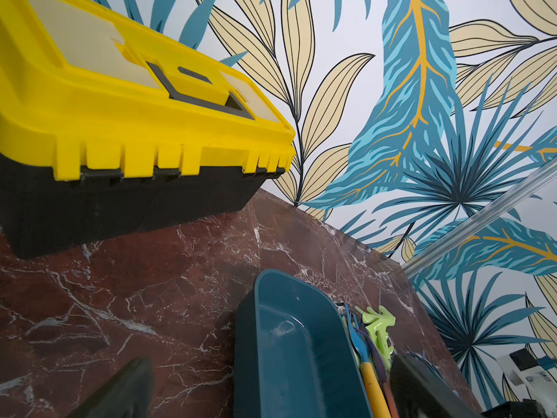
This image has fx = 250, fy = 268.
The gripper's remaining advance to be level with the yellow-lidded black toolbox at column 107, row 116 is 12.7 cm.
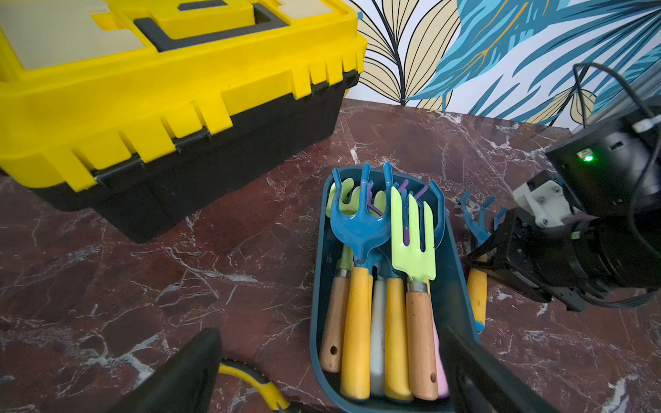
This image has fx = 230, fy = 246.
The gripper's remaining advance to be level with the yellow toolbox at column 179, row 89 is 14.0 cm.
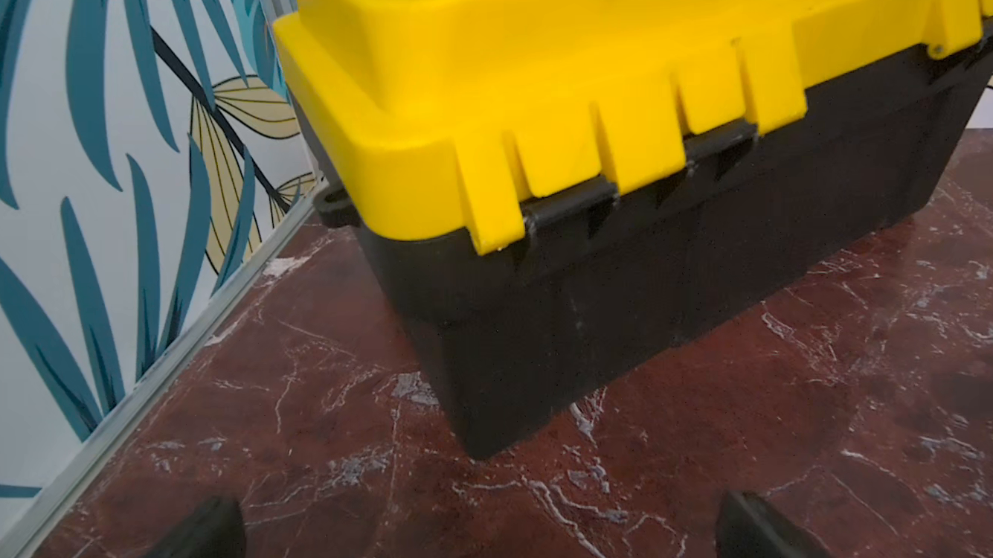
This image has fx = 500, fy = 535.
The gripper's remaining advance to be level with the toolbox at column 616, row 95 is 7.4 cm.
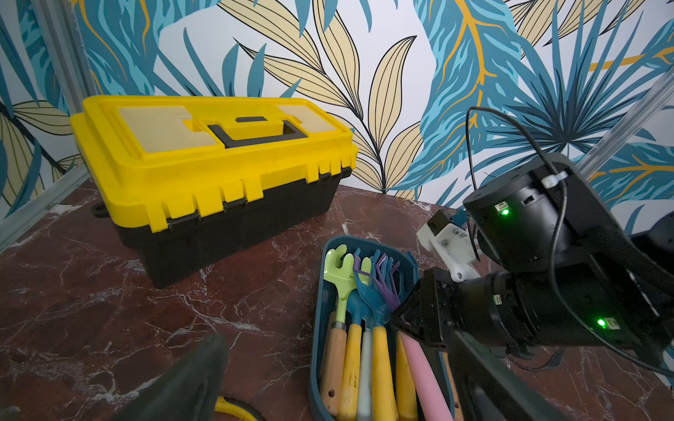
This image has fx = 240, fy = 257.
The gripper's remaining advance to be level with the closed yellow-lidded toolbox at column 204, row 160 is 17.6 cm.
